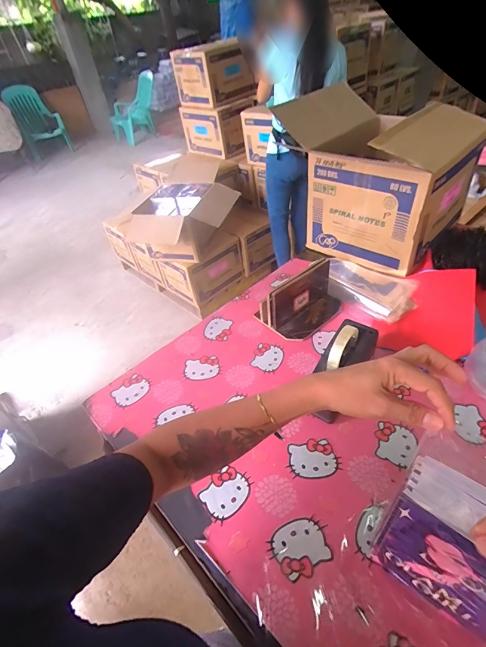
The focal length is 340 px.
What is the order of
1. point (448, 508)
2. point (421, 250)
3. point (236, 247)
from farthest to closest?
point (236, 247) → point (421, 250) → point (448, 508)

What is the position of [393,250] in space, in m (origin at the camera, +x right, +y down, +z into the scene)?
(0.421, -0.202, 0.931)

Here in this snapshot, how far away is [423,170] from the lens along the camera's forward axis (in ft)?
2.506

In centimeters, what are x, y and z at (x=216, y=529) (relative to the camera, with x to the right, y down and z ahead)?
(-4.1, 32.7, 53.5)

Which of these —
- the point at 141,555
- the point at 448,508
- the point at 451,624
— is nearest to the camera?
the point at 448,508

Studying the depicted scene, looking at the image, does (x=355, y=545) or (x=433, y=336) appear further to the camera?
(x=433, y=336)

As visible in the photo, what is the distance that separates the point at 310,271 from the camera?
82.1 cm

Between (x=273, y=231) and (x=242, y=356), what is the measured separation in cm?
163.6

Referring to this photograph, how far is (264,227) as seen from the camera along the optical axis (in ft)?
7.751

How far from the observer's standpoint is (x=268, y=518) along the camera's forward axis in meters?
0.539

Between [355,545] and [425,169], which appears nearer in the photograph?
[355,545]

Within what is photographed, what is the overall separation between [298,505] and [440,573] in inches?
8.41

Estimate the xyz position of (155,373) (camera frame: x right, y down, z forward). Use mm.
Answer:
(-205, 117, 794)

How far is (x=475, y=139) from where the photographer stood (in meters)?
0.914

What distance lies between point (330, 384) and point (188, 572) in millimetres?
1293

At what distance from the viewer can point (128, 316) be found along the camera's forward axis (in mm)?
2463

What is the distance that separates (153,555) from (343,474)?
1073 mm

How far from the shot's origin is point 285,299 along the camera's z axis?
828 millimetres

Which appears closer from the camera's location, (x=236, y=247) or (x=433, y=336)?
(x=433, y=336)

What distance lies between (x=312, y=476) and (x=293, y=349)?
30.2 centimetres

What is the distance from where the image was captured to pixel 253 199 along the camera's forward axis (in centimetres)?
261.5

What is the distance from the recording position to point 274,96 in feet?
6.068

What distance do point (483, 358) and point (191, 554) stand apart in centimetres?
62.2
